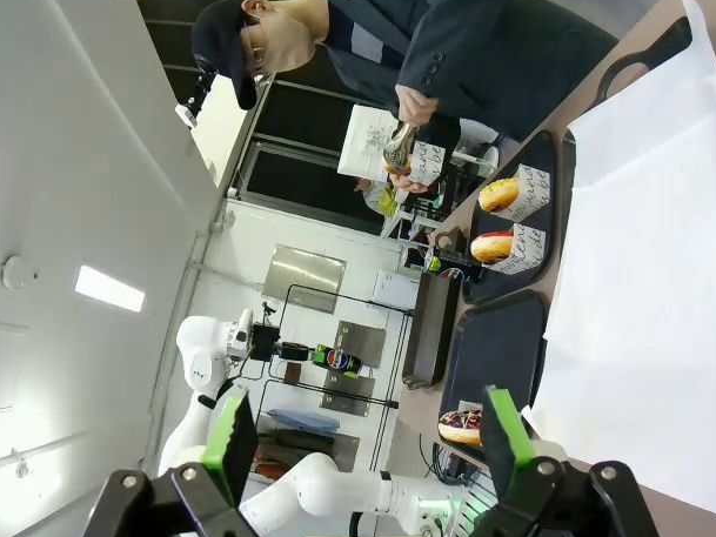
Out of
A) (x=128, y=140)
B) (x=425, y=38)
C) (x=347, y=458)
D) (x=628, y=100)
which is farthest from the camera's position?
(x=347, y=458)

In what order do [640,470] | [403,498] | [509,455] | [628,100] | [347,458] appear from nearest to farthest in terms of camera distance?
[509,455], [640,470], [628,100], [403,498], [347,458]

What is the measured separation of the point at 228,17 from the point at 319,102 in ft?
11.69

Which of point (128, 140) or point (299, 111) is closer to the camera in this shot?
point (128, 140)

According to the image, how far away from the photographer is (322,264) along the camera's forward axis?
3.96 metres

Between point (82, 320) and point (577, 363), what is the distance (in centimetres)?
238.2

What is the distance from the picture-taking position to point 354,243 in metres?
4.00

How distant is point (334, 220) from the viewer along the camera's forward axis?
402.0cm

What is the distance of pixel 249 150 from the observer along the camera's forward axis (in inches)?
154.74

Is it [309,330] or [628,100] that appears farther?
[309,330]

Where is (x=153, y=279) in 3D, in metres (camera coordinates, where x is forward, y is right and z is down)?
(2.798, -1.457, 0.072)

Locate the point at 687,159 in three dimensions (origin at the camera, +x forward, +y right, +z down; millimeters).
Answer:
(318, 322, -108)

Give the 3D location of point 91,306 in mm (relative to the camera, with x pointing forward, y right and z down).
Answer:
(2073, -1507, 208)

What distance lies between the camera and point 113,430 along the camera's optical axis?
2.50 meters

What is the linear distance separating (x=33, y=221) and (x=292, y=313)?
8.589ft

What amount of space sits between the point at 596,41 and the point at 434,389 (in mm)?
772

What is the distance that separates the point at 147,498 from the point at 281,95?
4276 millimetres

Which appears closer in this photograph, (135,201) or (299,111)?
(135,201)

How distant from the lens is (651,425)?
288 millimetres

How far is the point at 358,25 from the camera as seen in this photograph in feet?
2.10

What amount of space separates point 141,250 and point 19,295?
3.694ft

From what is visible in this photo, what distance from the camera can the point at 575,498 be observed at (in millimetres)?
82

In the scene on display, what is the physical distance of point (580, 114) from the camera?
543 mm
